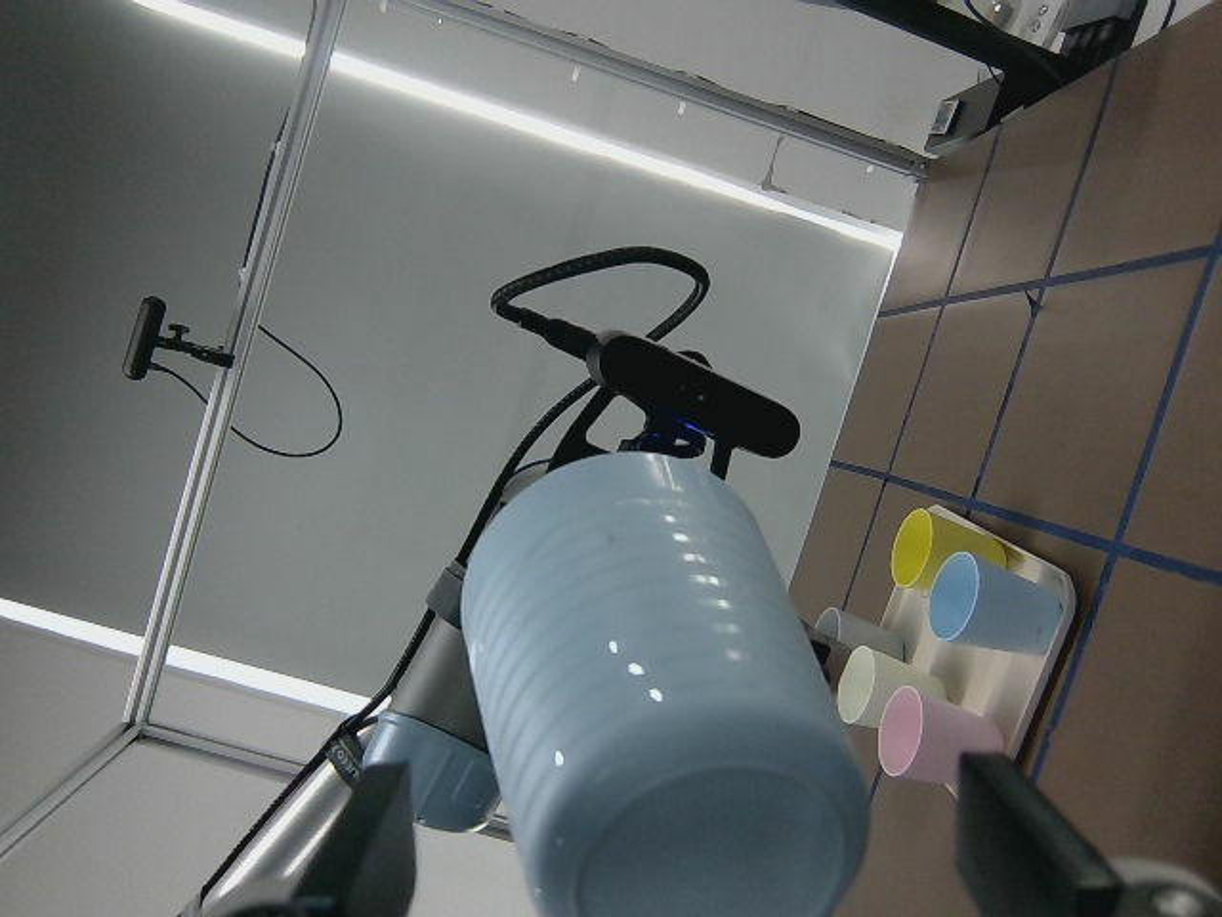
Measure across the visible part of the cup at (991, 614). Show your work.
Physical span ~ 6.2 cm
Edge pixels: (979, 644), (1009, 574)
Apparent span = sqrt((1009 - 979)**2 + (644 - 574)**2) = 76 px
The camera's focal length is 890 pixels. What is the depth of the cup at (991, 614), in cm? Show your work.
Distance from the camera = focal length * physical span / apparent span = 890 * 6.2 / 76 = 72.6 cm
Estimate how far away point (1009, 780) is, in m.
0.133
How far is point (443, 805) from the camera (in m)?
0.429
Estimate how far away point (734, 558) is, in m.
0.222
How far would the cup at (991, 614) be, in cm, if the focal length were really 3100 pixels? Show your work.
Distance from the camera = focal length * physical span / apparent span = 3100 * 6.2 / 76 = 252.9 cm
